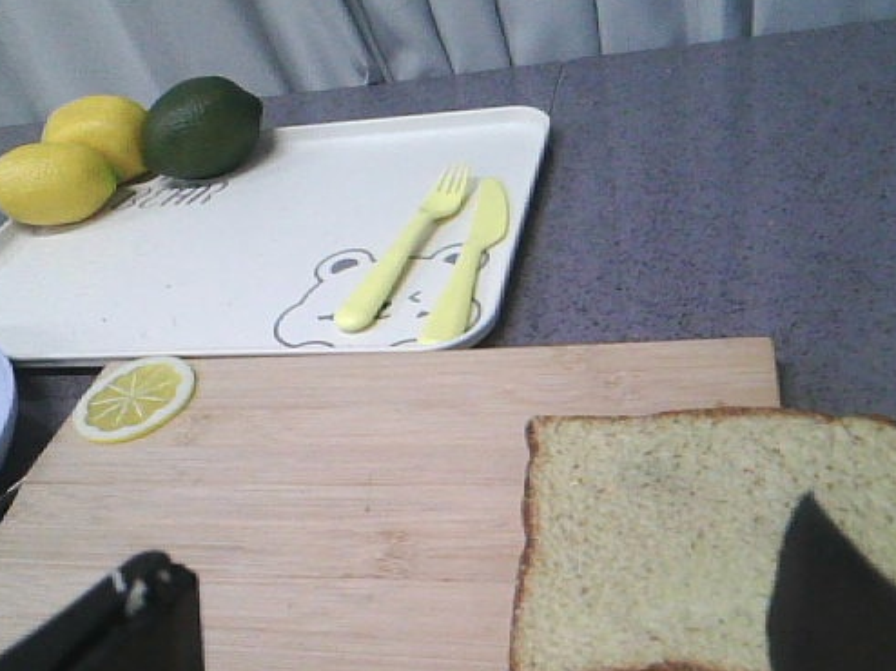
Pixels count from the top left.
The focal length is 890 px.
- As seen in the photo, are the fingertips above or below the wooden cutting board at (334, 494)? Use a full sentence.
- In the photo, the fingertips are below the wooden cutting board at (334, 494).
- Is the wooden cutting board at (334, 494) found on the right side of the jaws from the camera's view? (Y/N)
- N
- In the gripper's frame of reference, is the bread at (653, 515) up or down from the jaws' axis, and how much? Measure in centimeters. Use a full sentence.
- In the end effector's frame, the vertical correction needed to align with the bread at (653, 515) is 8.4 centimeters down.
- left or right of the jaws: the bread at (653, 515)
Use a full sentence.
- In the photo, the bread at (653, 515) is found to the right of the gripper.
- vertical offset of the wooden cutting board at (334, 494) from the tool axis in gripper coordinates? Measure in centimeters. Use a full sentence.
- For the arm to point straight at the wooden cutting board at (334, 494), its up/down shift in gripper coordinates is 10.6 centimeters down.
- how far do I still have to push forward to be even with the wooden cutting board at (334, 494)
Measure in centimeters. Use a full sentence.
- Along the gripper's pointing direction, the wooden cutting board at (334, 494) lies ahead of the fingertips by 22.2 centimeters.
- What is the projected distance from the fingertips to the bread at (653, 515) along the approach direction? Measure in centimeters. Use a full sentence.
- The bread at (653, 515) lies ahead of the gripper tips, along the gripper axis, by 16.8 centimeters.
